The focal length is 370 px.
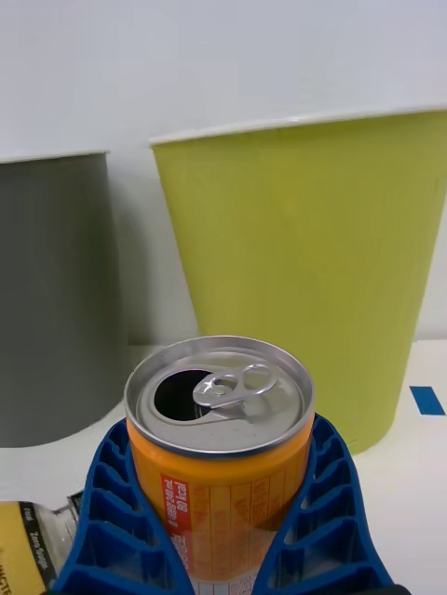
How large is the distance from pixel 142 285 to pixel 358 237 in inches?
11.59

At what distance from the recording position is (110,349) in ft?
1.121

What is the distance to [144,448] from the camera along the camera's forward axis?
0.098 m

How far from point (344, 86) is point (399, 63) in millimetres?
47

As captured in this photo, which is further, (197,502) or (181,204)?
(181,204)

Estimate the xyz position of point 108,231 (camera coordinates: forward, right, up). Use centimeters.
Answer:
(32.4, -10.1, 6.0)

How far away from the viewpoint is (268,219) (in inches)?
7.42

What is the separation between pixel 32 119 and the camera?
1.213ft

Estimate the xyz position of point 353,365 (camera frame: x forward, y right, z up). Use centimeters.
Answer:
(23.2, 8.3, -4.3)

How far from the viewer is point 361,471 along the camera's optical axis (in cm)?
25.7

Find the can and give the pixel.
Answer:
(222, 446)

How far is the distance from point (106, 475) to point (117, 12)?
381 millimetres

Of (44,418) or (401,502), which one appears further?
(44,418)

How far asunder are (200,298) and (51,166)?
0.139 m

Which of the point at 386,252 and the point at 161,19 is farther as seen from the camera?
the point at 161,19

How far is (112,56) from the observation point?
1.106 feet

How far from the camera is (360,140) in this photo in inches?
6.57

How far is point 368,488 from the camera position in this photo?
0.802ft
